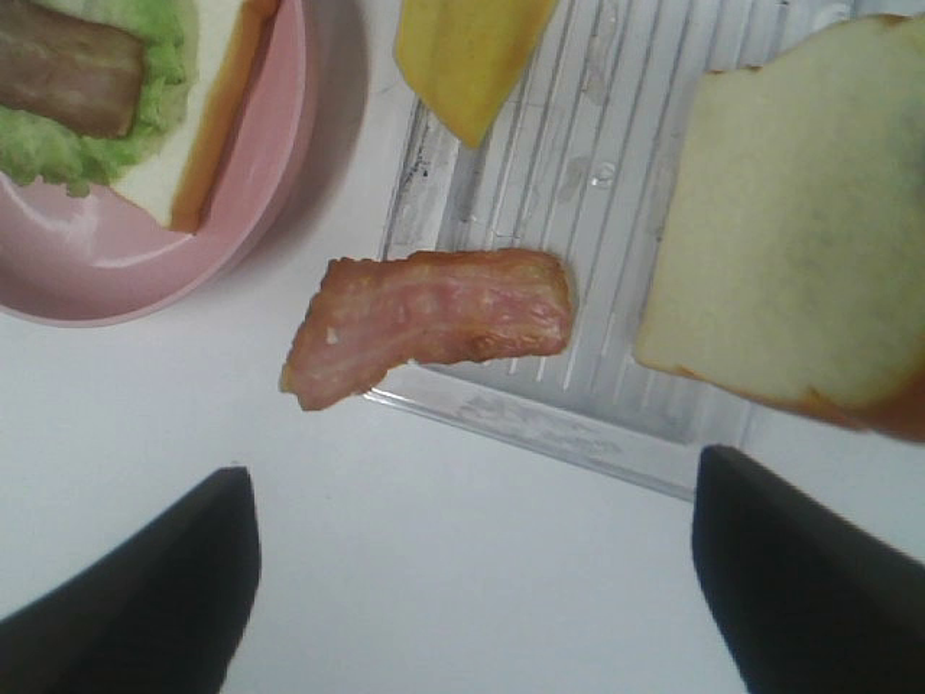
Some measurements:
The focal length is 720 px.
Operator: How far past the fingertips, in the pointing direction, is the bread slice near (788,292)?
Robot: Approx. 7.6 centimeters.
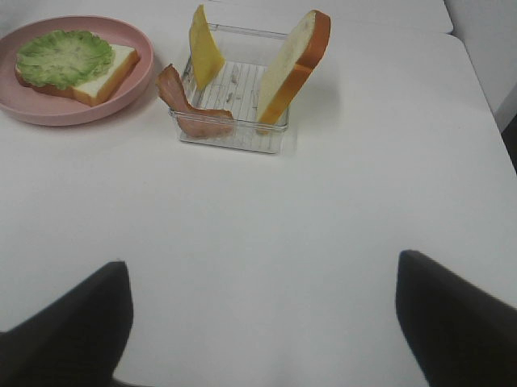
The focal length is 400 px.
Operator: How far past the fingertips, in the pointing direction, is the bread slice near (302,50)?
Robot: Approx. 33.6 centimeters.
